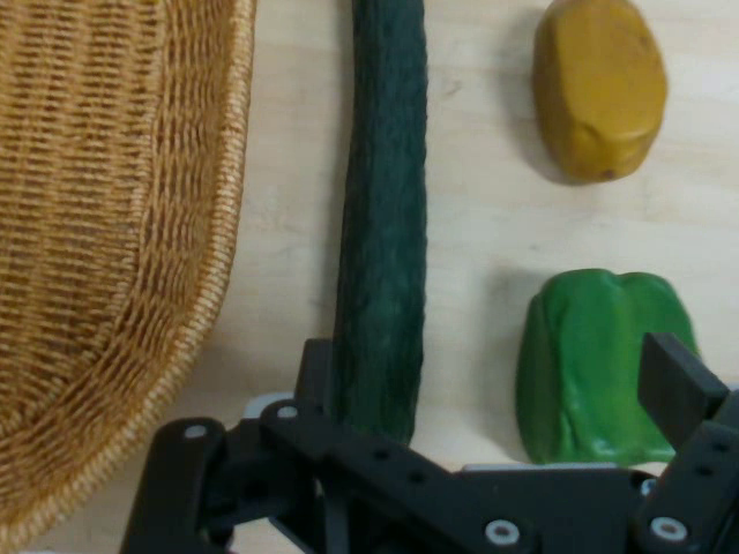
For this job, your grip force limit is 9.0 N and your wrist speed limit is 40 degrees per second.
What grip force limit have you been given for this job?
9.0 N
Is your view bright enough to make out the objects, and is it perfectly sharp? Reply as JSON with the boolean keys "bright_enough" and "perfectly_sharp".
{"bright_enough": true, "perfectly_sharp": false}
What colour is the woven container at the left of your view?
Golden brown
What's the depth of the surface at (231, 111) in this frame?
25.8cm
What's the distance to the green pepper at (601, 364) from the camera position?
24.9cm
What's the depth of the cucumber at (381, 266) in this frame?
27.1cm
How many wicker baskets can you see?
One
